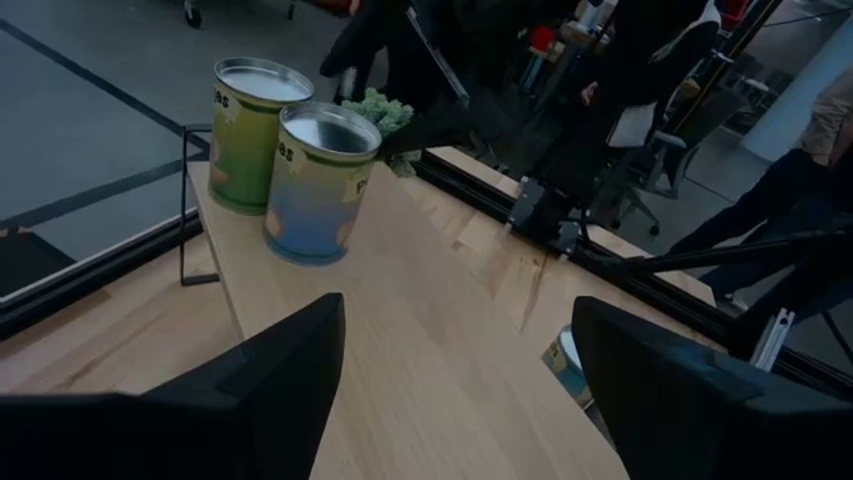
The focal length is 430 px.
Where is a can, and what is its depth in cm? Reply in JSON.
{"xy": [259, 86], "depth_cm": 30.4}
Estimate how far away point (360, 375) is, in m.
0.269
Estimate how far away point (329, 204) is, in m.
0.293
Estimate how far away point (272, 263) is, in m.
0.311
